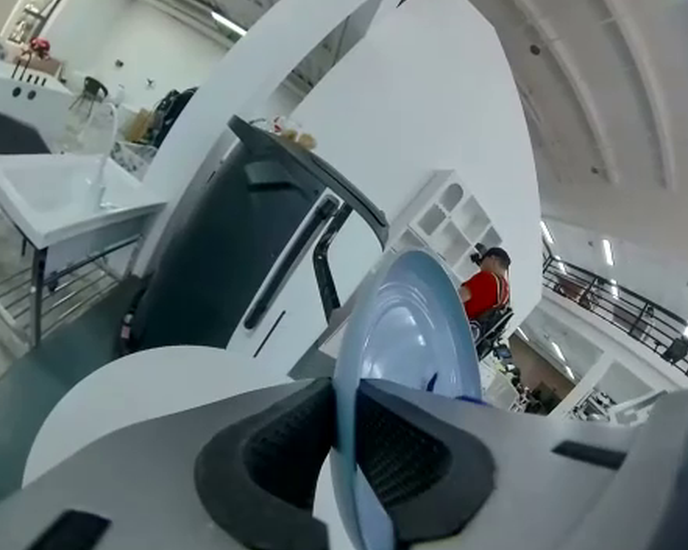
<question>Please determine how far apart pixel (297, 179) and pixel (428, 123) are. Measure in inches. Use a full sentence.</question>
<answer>Pixel (428, 123) lies at a distance from pixel (297, 179) of about 73.0 inches.</answer>
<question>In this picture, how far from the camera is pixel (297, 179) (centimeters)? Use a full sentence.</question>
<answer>Pixel (297, 179) has a depth from the camera of 64.8 centimeters.</answer>
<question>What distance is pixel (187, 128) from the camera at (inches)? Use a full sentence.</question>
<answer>In this image, the depth of pixel (187, 128) is roughly 33.6 inches.</answer>
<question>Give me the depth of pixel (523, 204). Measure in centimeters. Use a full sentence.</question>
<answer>The distance between the lens and pixel (523, 204) is 229.1 centimeters.</answer>
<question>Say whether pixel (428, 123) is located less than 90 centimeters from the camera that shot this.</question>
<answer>no</answer>
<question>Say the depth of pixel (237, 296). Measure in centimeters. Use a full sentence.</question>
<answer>The estimated depth of pixel (237, 296) from the camera is 74.3 centimeters.</answer>
